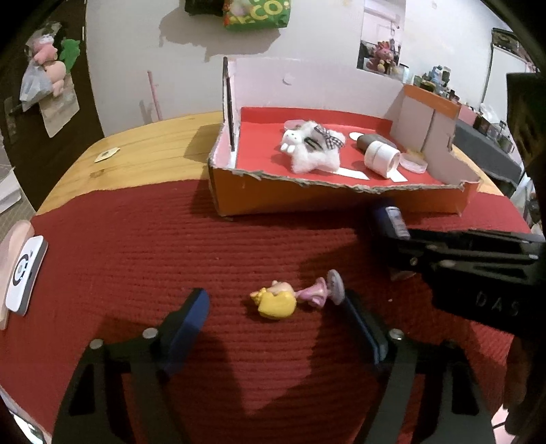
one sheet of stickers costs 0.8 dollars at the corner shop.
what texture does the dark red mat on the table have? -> woven
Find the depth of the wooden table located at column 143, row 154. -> 9.8 in
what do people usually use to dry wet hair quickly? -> a hair dryer
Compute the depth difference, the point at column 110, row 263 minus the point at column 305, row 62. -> -3.7 in
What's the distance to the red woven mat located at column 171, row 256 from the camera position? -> 5.3 in
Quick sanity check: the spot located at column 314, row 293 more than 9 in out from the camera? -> no
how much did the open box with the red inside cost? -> i can't tell what the box cost from a photo.
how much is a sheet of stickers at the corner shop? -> a sheet of stickers costs 0.8 dollars.
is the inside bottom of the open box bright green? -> no, it's red
